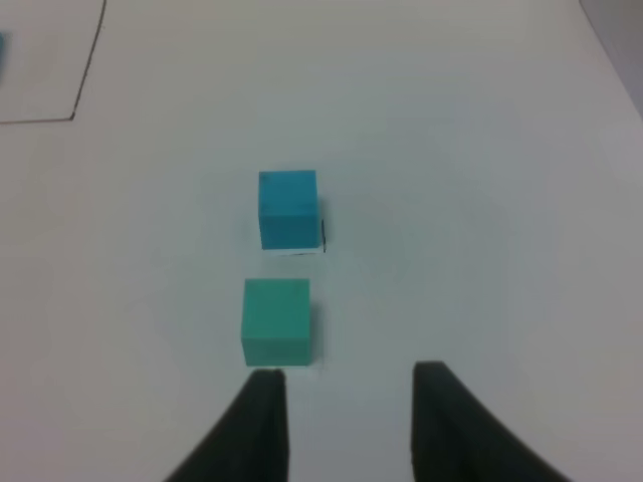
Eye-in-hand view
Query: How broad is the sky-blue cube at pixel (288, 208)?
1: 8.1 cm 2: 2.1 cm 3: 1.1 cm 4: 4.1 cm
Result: 4: 4.1 cm
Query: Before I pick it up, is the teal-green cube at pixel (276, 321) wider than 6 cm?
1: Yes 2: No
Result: 2: No
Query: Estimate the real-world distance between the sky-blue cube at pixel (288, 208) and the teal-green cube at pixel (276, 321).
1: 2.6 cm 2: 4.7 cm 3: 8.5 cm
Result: 3: 8.5 cm
